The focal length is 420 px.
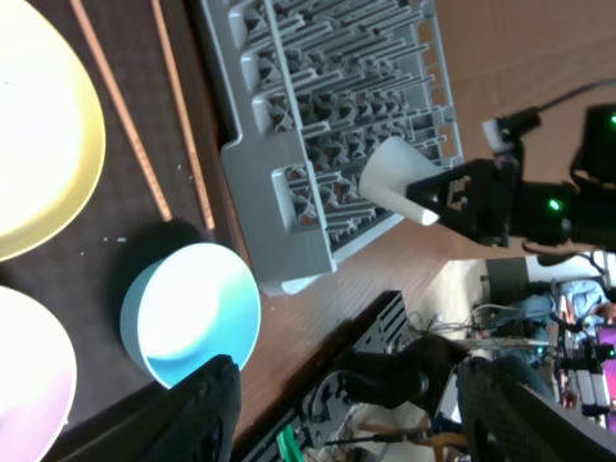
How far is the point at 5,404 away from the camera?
0.268 metres

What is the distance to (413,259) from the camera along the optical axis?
2.551 feet

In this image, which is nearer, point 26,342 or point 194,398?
point 194,398

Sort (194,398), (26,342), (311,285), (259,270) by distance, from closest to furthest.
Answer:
(194,398) → (26,342) → (259,270) → (311,285)

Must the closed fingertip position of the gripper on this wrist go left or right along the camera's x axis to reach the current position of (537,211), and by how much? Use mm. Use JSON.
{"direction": "right", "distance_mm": 196}

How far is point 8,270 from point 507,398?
0.312 meters

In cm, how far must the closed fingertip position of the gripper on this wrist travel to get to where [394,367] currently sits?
40.9

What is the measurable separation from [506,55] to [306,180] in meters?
0.634

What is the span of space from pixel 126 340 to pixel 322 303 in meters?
0.268

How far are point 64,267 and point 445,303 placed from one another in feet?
8.393

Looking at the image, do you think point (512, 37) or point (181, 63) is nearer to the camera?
point (181, 63)

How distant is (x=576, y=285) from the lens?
2.578m

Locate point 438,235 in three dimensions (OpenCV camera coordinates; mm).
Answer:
(288, 10, 897)

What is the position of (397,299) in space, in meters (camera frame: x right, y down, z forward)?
(0.149, 0.114, 0.680)

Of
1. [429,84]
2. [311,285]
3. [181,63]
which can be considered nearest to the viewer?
[181,63]

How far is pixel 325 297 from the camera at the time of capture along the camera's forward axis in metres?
0.549

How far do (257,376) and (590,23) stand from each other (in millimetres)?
818

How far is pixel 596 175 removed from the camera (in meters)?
0.339

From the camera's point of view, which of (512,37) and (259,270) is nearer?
(259,270)

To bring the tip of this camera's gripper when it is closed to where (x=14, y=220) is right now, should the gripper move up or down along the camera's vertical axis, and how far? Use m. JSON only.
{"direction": "up", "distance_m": 0.041}

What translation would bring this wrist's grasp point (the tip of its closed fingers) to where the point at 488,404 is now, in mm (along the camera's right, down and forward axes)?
(24, -3, -23)

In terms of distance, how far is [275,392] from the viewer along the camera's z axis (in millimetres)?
462

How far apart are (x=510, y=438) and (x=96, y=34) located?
15.45 inches

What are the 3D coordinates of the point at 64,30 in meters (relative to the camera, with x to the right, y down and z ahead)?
(-0.180, -0.149, 0.326)

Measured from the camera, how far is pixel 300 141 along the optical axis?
385 millimetres

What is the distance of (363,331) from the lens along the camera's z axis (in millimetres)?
583

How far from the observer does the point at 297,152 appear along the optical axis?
1.277 feet
